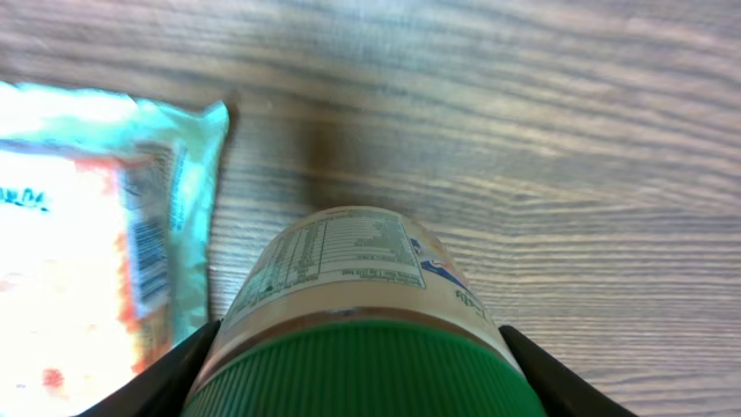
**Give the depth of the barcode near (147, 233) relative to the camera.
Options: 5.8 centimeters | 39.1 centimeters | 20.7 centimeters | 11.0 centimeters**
11.0 centimeters

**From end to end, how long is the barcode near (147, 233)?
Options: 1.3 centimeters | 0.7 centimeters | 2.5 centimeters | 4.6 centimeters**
2.5 centimeters

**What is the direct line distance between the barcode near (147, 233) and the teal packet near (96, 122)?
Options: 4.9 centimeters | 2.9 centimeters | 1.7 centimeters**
4.9 centimeters

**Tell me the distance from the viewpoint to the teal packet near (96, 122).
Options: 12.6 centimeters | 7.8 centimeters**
12.6 centimeters

